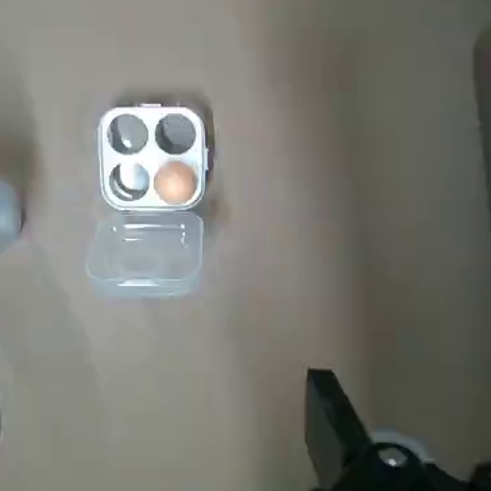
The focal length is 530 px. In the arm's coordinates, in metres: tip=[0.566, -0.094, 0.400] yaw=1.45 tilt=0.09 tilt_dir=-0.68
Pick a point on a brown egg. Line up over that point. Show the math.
Brown egg: pixel (176, 178)
Spot straight below the gripper: (199, 182)
Offset right in the picture: about -0.023 m
Offset up in the picture: about 0.004 m
Picture right, in the arm's axes = (cos(yaw), sin(yaw)) = (cos(1.45), sin(1.45)) = (0.121, 0.993)
Picture up, in the arm's axes = (-sin(yaw), cos(yaw)) = (-0.993, 0.121)
Move = offset right * picture right + offset up * picture up = -0.023 * (0.121, 0.993) + 0.004 * (-0.993, 0.121) = (-0.007, -0.022) m
Goal = tip + move = (0.566, -0.094) + (-0.007, -0.022) = (0.559, -0.116) m
Distance to move = sqrt((-0.007)^2 + (-0.022)^2) = 0.023 m
Lined up to begin with (within 0.02 m)? 0.023 >= 0.02, so no
